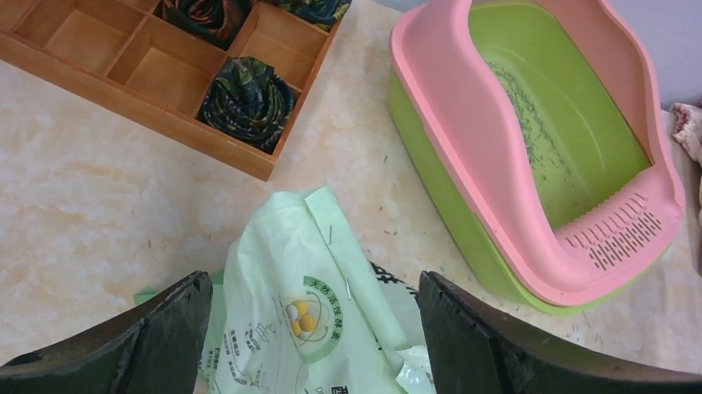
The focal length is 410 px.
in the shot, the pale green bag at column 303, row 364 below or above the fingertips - below
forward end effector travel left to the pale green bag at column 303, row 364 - 0.011 m
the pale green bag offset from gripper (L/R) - 0.006 m left
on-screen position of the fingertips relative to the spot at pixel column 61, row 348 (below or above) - above
